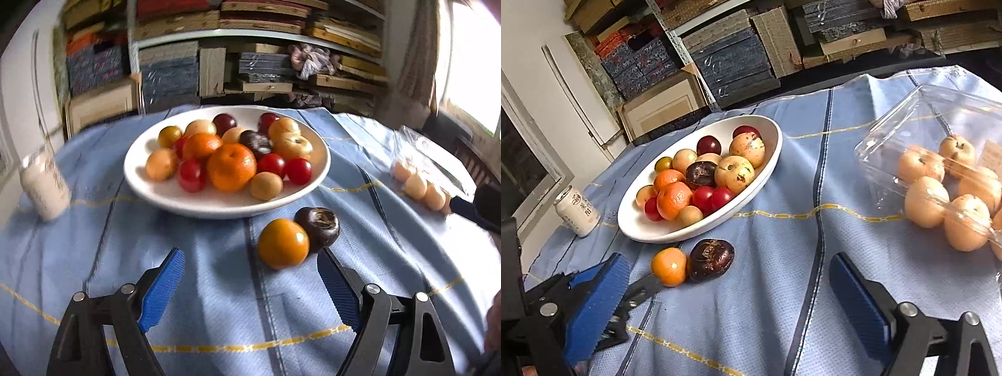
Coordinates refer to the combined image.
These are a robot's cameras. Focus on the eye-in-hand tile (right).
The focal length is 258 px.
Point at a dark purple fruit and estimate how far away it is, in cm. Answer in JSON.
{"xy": [711, 260], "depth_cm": 22.5}
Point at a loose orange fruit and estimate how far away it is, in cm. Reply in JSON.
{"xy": [670, 266], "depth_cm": 23.2}
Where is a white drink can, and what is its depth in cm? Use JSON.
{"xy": [578, 212], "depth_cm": 41.3}
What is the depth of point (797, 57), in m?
1.198
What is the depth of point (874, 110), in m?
0.307
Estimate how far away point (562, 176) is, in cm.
134.4
